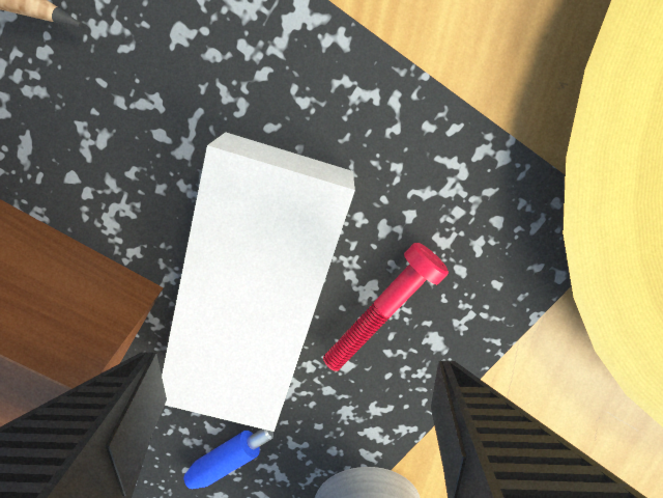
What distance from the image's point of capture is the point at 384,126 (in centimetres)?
14.7

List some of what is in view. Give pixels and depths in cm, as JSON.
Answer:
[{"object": "plug", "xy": [226, 458], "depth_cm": 18.9}, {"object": "bolt", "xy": [387, 303], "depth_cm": 15.9}, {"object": "block", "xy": [252, 278], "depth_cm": 14.4}]

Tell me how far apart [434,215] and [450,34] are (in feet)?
0.182

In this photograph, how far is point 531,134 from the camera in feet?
0.484

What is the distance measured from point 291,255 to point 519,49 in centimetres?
9.1

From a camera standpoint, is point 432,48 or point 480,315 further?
point 480,315

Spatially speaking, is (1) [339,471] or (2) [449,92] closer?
(2) [449,92]

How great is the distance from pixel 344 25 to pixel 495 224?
80 mm

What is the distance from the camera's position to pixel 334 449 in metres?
0.201

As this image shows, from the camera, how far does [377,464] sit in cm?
20.3

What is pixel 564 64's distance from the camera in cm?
13.9

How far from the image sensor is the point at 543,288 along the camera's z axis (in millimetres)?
168

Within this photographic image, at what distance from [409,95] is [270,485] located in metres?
0.174

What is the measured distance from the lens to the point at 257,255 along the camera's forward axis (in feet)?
0.462

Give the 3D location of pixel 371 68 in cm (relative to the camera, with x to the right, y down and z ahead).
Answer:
(1.2, -5.4, 14.0)

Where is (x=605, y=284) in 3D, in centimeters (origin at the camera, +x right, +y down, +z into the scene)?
(8.6, 1.1, 14.6)

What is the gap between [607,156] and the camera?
131 mm

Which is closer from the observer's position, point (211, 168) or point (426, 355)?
point (211, 168)
